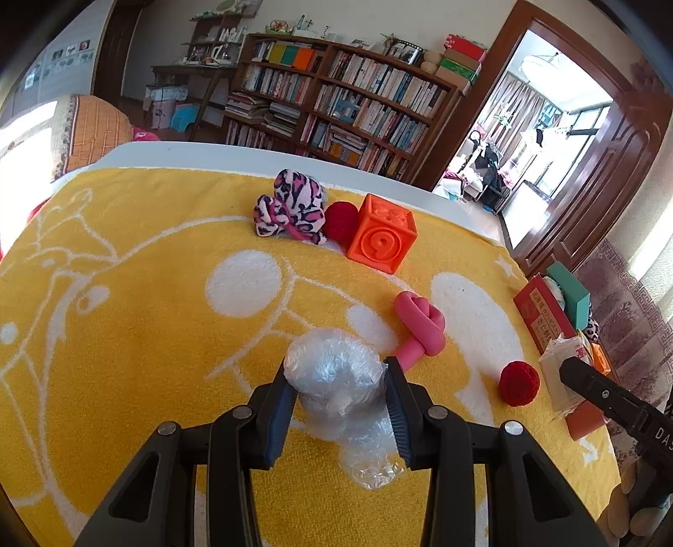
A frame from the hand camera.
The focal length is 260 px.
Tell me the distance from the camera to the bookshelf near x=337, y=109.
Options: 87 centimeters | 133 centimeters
133 centimeters
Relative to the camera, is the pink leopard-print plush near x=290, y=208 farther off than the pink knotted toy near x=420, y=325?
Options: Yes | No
Yes
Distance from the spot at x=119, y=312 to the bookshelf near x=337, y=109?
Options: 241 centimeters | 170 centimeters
170 centimeters
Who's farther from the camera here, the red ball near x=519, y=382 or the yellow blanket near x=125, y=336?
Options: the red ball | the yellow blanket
the red ball
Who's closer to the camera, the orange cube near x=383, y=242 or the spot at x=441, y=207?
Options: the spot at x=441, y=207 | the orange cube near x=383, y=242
the orange cube near x=383, y=242
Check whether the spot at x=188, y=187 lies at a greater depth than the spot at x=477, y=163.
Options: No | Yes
No
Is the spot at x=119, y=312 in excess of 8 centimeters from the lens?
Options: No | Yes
Yes
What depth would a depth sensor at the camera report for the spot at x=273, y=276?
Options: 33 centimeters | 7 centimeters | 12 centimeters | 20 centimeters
20 centimeters
